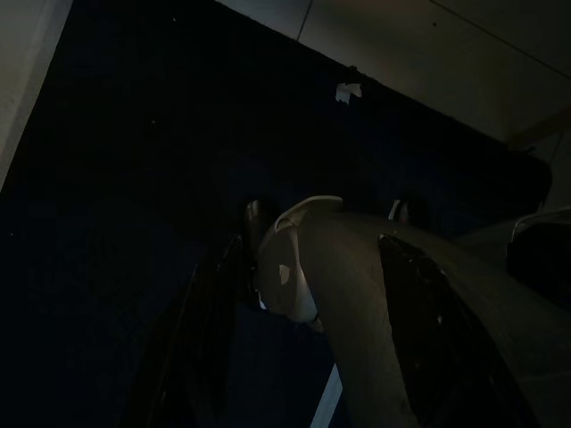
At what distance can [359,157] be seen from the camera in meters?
0.651

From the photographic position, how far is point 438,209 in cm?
69.3

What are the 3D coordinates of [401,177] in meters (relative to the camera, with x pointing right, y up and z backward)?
(0.211, 0.064, -0.675)

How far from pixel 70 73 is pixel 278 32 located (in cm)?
34.7

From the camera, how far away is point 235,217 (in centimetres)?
63.9

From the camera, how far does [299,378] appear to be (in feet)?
2.184

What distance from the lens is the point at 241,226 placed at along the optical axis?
2.105ft

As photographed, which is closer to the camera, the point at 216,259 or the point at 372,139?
the point at 216,259

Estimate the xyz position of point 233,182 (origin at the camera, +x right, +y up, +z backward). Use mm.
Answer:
(-94, 52, -633)

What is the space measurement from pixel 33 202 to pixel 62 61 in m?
0.230

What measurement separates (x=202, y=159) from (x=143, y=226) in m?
0.150

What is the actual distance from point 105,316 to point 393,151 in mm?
576

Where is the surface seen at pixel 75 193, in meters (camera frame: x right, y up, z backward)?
(-0.343, 0.030, -0.587)

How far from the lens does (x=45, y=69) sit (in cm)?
57.4

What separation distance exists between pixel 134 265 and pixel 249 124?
0.308 metres

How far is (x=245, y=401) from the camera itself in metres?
0.645

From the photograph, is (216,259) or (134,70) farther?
(134,70)

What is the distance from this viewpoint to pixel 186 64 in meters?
0.608

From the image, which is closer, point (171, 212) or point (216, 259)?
point (216, 259)

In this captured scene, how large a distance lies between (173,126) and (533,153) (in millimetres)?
699

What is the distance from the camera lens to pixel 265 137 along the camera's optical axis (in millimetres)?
631
